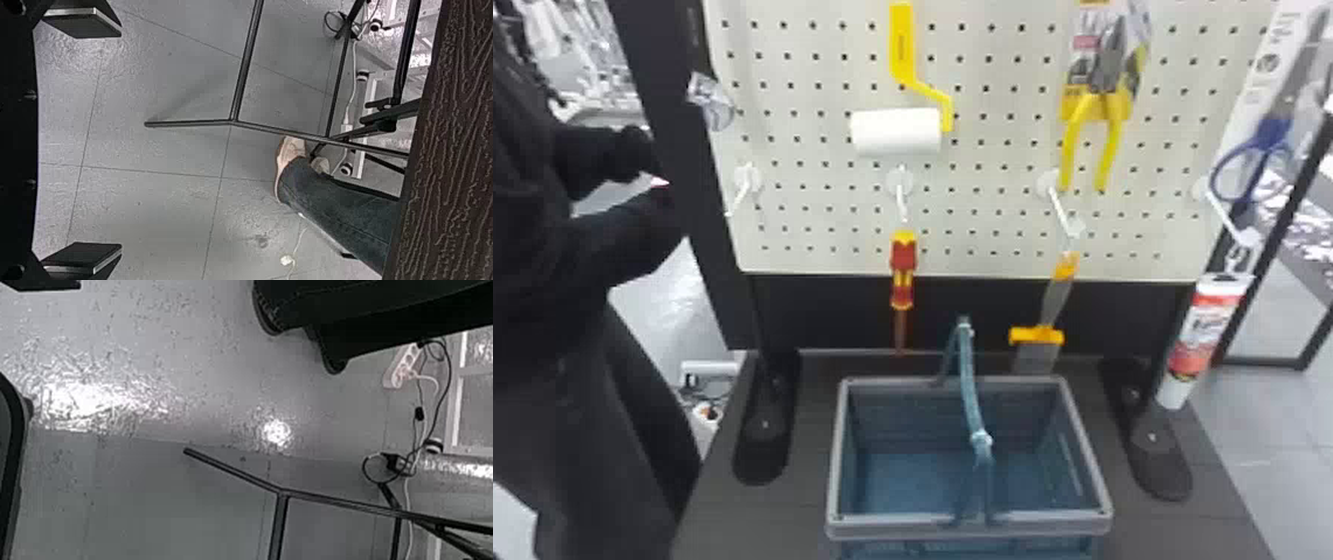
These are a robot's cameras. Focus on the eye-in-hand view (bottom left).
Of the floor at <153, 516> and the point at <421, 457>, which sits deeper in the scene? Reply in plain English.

Between the floor at <153, 516> and the point at <421, 457>, the one lying at greater depth is the point at <421, 457>.

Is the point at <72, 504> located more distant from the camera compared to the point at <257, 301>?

No

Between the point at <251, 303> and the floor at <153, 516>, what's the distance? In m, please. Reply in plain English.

The distance from the point at <251, 303> to the floor at <153, 516> is 0.534 m.

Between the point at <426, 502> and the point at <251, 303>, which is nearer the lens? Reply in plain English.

Of the two, the point at <251, 303> and the point at <426, 502>, the one nearest the camera is the point at <251, 303>.

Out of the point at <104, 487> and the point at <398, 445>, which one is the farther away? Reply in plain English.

In this photo, of the point at <104, 487> and the point at <398, 445>, the more distant one is the point at <398, 445>.

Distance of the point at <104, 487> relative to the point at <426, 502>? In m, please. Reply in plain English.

The straight-line distance between the point at <426, 502> and the point at <104, 487> is 1.063 m.

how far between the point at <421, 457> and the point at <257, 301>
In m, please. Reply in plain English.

The distance from the point at <421, 457> to the point at <257, 301> is 0.792 m.

